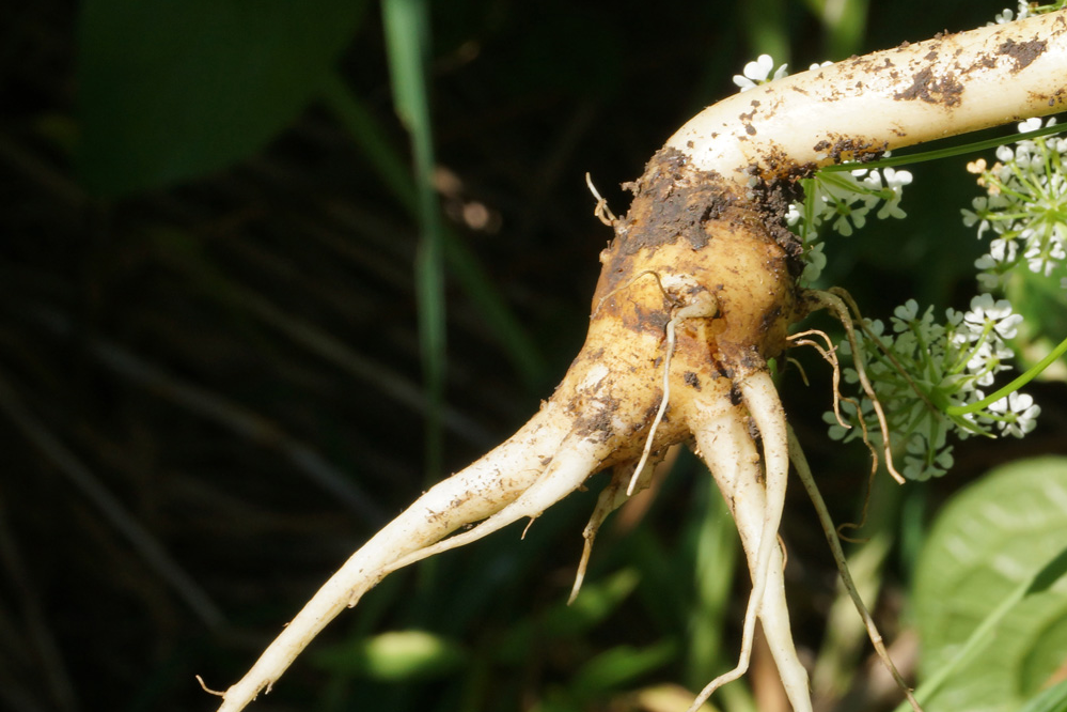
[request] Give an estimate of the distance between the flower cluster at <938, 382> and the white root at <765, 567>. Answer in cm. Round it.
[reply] Close to 2 cm.
